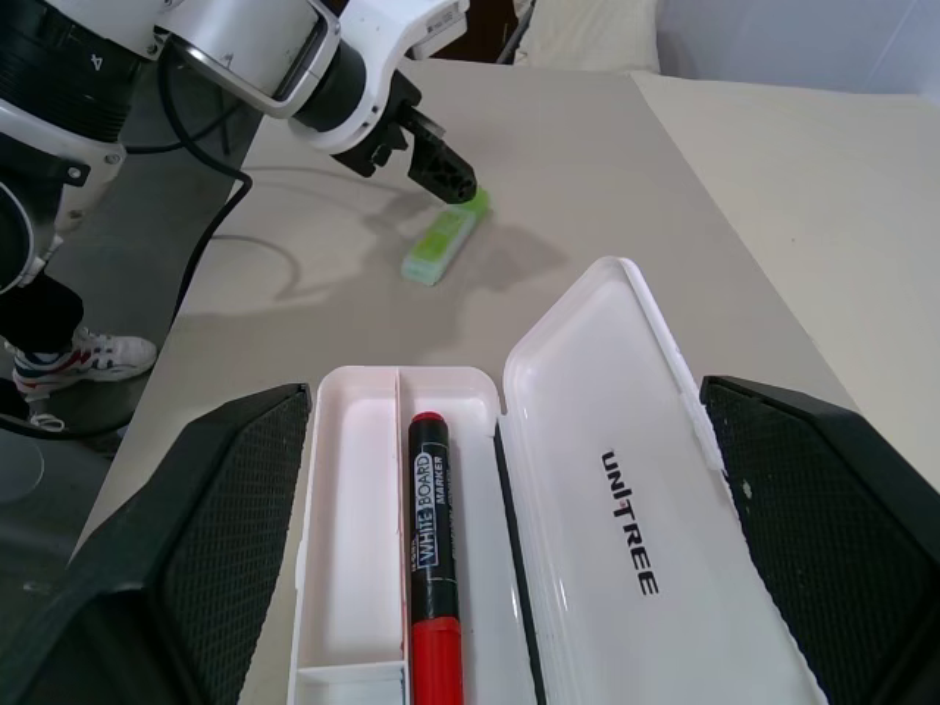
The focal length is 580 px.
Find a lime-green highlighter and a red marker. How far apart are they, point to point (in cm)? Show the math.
Lime-green highlighter: at (435, 250), depth ≈ 37.9 cm
Red marker: at (435, 667), depth ≈ 19.8 cm
Difference across the image ≈ 17.5 cm
Depth difference = 37.9 - 19.8 = 18.1 cm
Straight-line distance = √(difference across the image² + depth difference²) = √(17.5² + 18.1²) = 25.2 cm
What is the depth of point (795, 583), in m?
0.07
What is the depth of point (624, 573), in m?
0.19
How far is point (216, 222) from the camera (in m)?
0.39
